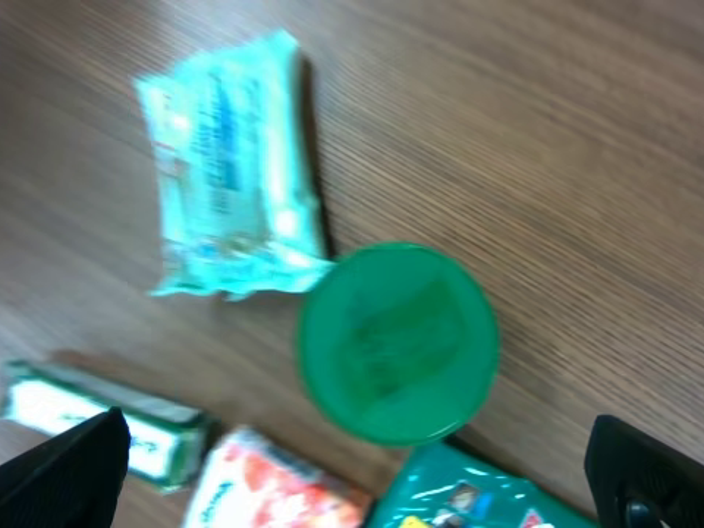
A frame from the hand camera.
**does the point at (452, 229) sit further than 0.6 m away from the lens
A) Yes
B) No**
B)

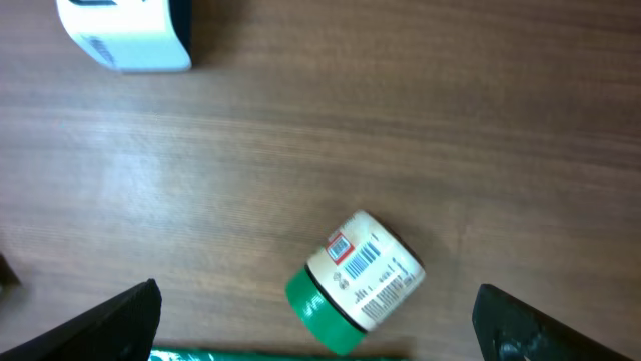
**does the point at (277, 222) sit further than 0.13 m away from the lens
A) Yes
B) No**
A)

